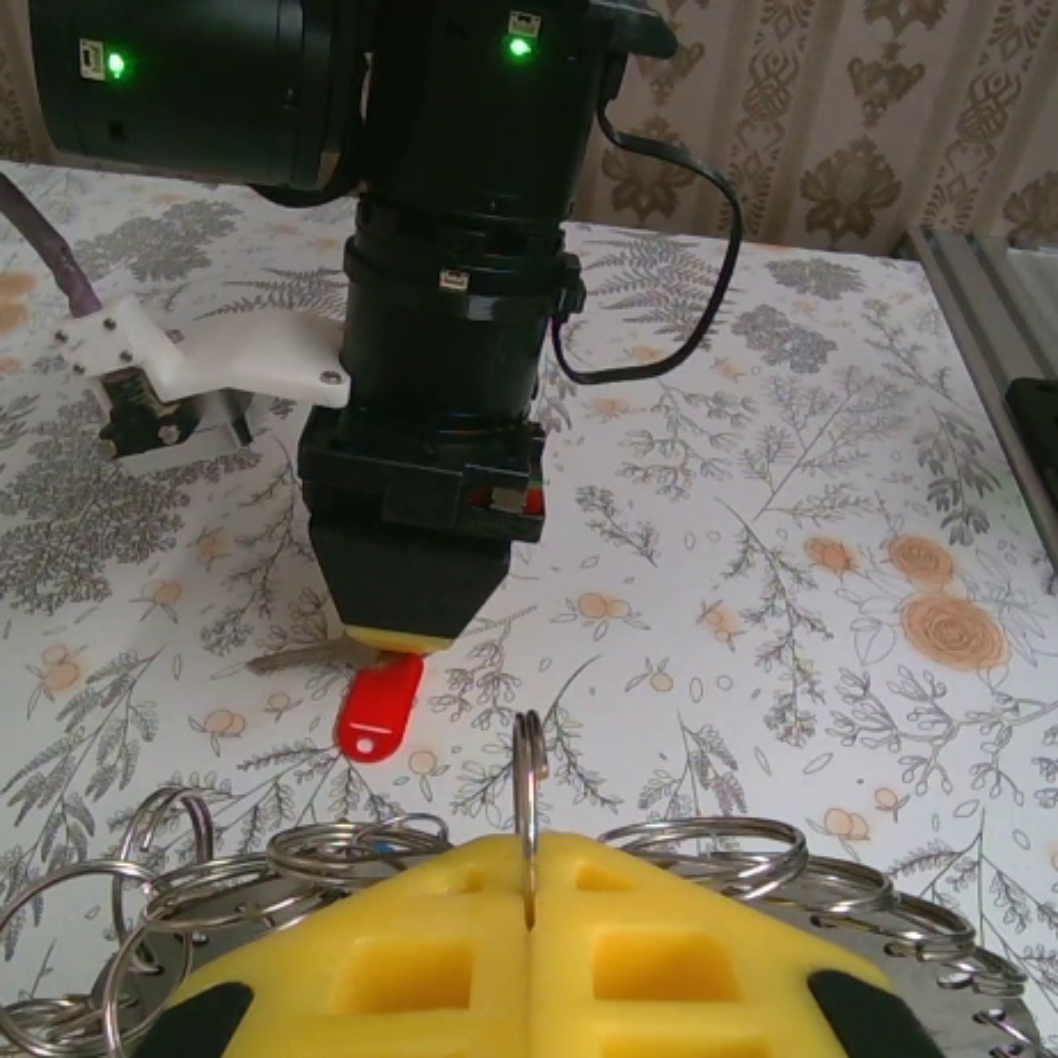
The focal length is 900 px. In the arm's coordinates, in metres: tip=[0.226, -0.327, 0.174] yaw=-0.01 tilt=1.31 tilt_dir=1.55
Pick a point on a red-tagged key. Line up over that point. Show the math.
Red-tagged key: pixel (383, 692)
Going straight down, the gripper lands: below the image
Error right in the image ≈ -0.041 m
Error up in the image ≈ 0.149 m
Image right, in the arm's axes = (cos(yaw), sin(yaw)) = (cos(-0.01), sin(-0.01)) = (1.000, -0.010)
Image up, in the arm's axes = (-sin(yaw), cos(yaw)) = (0.010, 1.000)
Move = error right × image right + error up × image up = -0.041 × (1.000, -0.010) + 0.149 × (0.010, 1.000) = (-0.040, 0.149) m
New position = tip + move = (0.226, -0.327) + (-0.040, 0.149) = (0.186, -0.178) m
Length of the move = √((-0.040)² + 0.149²) = 0.154 m
Lined up before the move (within 0.02 m)? 0.154 ≥ 0.02, so no
